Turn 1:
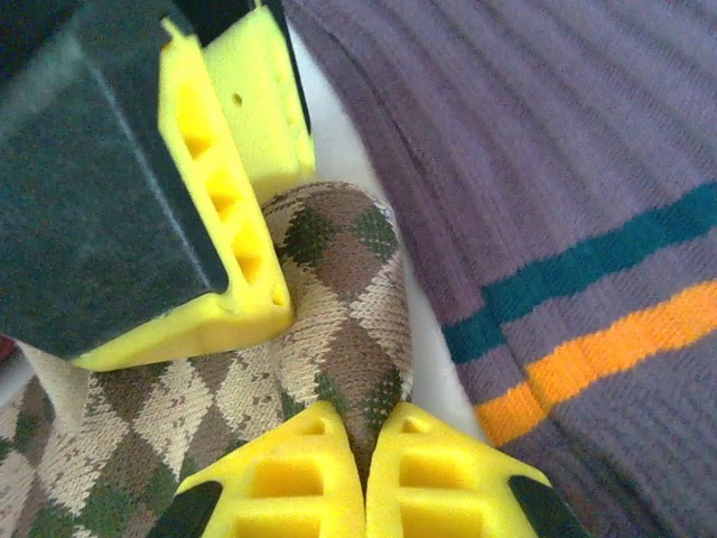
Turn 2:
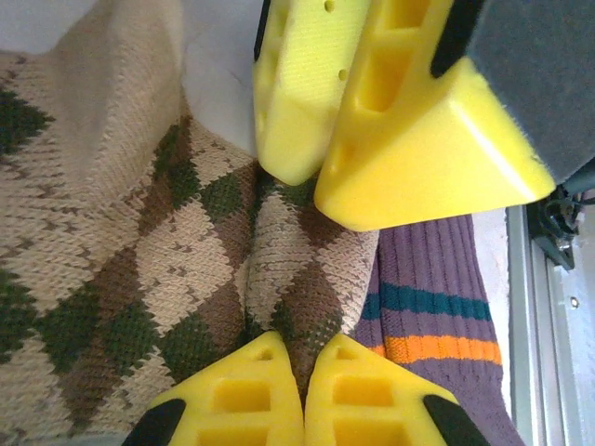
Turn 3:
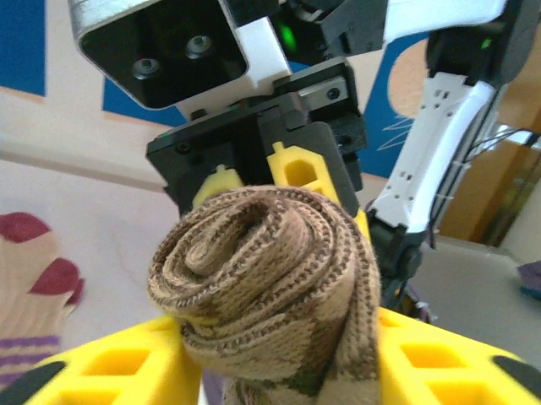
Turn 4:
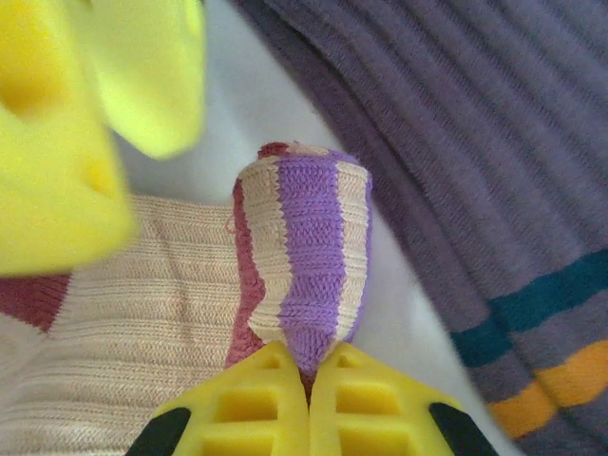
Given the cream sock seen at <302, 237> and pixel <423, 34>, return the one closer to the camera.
The cream sock seen at <302, 237>.
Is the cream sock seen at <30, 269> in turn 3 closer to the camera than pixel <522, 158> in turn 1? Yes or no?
No.
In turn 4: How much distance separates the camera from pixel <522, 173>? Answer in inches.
4 inches.
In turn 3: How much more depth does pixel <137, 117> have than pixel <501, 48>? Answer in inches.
14 inches.
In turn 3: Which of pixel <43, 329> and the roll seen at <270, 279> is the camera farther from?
Pixel <43, 329>.
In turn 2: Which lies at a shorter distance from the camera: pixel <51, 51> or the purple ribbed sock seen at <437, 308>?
Pixel <51, 51>.
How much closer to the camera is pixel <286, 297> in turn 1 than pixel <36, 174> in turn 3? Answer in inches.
21 inches.
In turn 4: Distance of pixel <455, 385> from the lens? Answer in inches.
4 inches.
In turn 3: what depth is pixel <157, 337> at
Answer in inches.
3 inches.
